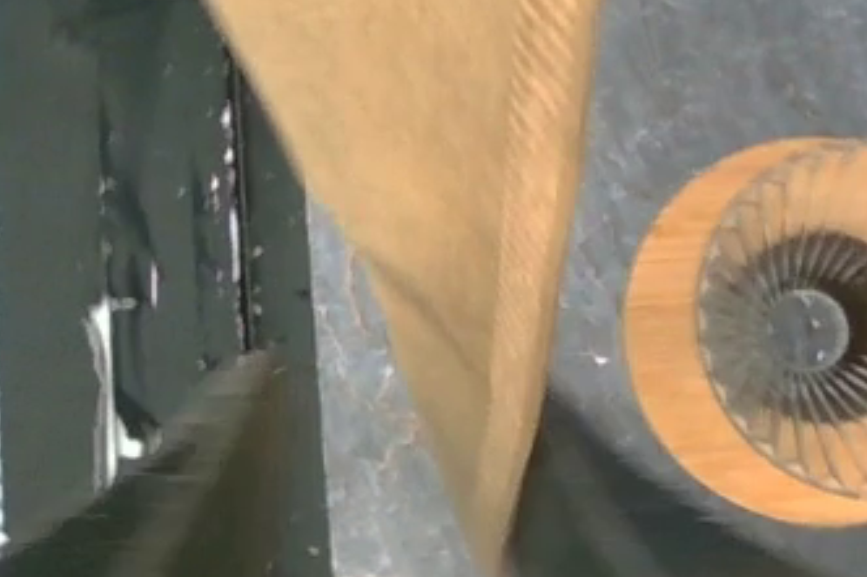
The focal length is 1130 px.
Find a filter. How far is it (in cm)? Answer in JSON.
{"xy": [842, 309], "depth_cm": 36.1}
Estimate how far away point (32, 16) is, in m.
0.528
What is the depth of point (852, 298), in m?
0.356
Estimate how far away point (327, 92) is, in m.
0.120
